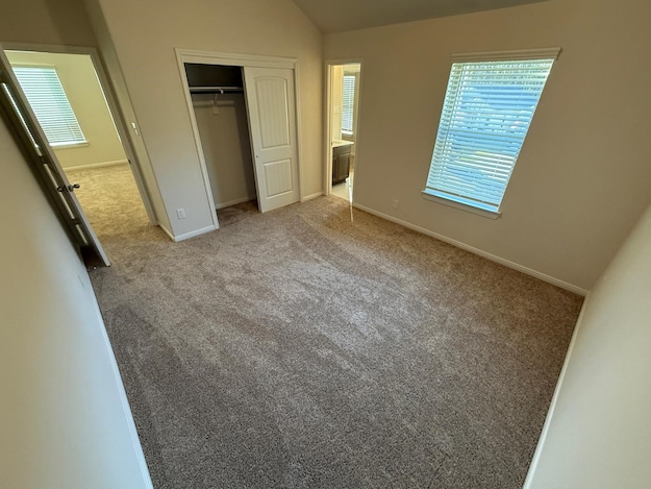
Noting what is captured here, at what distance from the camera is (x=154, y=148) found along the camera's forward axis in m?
2.88

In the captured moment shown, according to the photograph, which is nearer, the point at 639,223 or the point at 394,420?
the point at 394,420

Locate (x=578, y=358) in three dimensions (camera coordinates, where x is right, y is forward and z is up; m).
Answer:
(1.60, 1.64, -0.72)

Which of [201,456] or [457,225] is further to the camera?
[457,225]

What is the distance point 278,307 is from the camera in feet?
7.81

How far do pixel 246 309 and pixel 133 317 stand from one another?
3.06 ft

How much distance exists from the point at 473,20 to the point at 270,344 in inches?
132

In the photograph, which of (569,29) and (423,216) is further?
(423,216)

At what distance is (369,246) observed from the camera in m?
3.29

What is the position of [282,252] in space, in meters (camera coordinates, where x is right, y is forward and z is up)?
(-0.51, 3.16, -0.10)

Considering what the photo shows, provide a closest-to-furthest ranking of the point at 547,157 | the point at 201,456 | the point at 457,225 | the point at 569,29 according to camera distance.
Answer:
the point at 201,456, the point at 569,29, the point at 547,157, the point at 457,225

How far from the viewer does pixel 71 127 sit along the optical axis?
582cm

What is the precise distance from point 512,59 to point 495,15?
41cm

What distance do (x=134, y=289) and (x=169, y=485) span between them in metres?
1.82

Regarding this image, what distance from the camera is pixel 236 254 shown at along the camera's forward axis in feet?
10.2

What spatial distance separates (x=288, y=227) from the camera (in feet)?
12.2

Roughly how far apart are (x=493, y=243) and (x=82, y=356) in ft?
11.6

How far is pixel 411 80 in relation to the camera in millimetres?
2962

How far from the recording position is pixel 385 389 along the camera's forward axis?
1.74m

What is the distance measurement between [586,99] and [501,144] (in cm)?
64

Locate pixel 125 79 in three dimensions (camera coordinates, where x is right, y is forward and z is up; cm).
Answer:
(-190, 252, 156)

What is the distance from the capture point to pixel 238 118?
3.94 meters

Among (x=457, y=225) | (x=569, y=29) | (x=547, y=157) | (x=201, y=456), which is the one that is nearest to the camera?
(x=201, y=456)
